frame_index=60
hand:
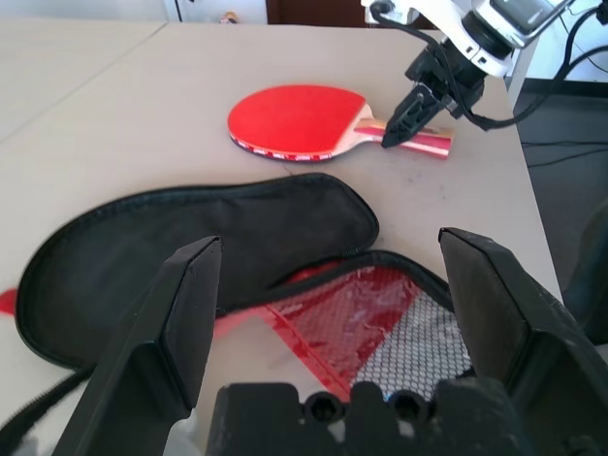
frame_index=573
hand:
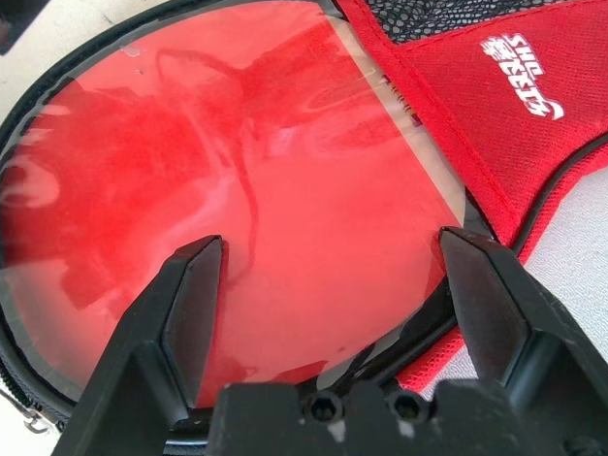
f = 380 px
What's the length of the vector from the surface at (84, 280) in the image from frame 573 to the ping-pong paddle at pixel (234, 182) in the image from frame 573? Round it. About 7 centimetres apart.
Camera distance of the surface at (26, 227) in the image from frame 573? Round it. The camera is 15 centimetres from the surface at (26, 227) in the image from frame 573.
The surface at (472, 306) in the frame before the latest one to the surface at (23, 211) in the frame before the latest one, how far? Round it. That's roughly 39 centimetres.
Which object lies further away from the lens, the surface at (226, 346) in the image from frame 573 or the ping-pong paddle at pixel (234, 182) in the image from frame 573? I think the ping-pong paddle at pixel (234, 182) in the image from frame 573.
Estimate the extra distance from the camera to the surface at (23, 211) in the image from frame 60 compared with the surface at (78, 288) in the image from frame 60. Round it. 6 centimetres farther.
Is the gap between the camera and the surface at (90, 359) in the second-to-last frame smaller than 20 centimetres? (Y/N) N
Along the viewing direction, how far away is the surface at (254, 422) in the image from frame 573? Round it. It's 6 centimetres away.
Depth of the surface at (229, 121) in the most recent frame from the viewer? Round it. Close to 16 centimetres.
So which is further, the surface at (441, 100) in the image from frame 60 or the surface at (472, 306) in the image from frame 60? The surface at (441, 100) in the image from frame 60 sits farther back.
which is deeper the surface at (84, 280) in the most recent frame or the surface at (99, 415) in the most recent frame The surface at (84, 280) in the most recent frame sits farther back.
